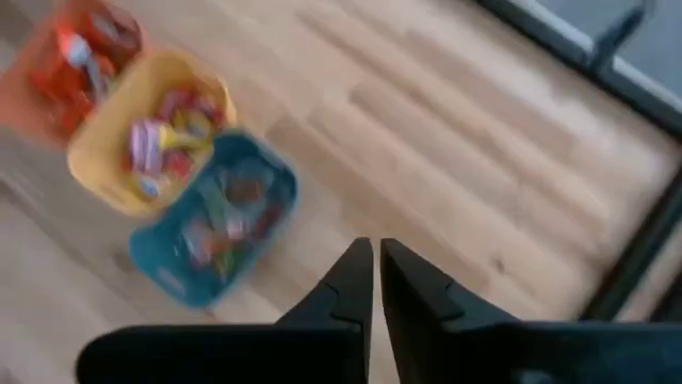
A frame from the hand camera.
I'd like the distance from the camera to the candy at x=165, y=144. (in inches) 14.3
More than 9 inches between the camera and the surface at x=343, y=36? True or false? True
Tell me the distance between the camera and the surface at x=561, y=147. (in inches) 15.1
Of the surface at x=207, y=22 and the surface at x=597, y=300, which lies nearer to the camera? surface at x=597, y=300
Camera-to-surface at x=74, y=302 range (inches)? 14.4
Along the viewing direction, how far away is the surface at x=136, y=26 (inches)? 14.0
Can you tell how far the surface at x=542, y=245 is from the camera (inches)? 14.5
